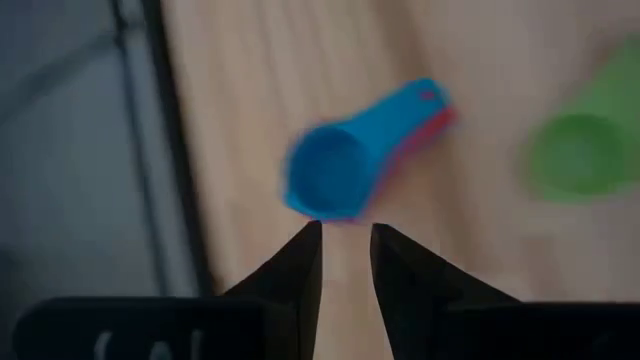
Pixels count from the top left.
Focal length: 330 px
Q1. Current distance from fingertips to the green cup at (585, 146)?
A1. 21.9 cm

